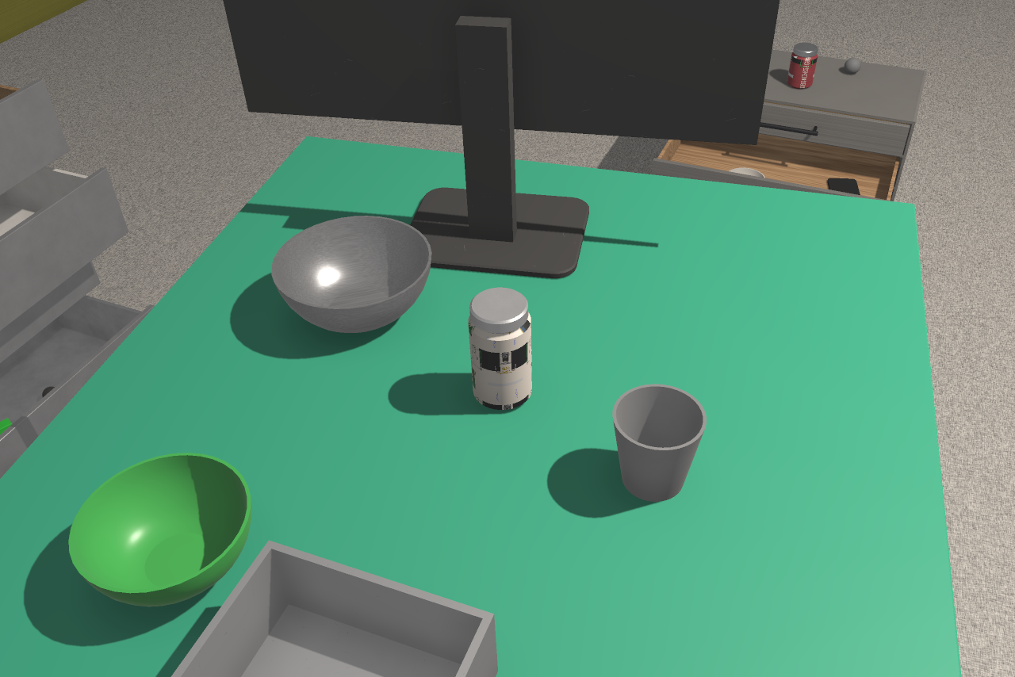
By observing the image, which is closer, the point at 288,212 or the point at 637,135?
the point at 637,135

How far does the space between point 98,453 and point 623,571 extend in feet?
1.700

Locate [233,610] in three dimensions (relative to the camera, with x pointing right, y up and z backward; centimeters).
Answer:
(-20.2, -20.0, -69.0)

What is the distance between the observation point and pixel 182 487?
0.837 meters

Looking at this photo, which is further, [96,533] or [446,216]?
[446,216]

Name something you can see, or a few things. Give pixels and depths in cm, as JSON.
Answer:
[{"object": "jar", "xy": [500, 348], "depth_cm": 88.0}, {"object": "bowl", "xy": [353, 272], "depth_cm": 110.5}]

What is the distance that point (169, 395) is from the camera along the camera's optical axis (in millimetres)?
971

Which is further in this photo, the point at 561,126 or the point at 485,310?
the point at 561,126

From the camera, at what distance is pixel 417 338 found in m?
1.030

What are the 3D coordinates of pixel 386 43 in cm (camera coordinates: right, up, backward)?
(-13.4, 32.8, -104.1)

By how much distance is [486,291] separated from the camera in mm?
900

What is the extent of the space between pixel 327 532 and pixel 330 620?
3.65 inches

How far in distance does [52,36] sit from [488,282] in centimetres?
353.0

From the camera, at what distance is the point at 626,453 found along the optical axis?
81.4 cm

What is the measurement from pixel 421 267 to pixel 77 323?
132.7 centimetres

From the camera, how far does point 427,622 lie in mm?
704

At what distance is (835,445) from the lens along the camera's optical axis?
35.07 inches

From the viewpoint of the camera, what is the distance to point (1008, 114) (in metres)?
3.108
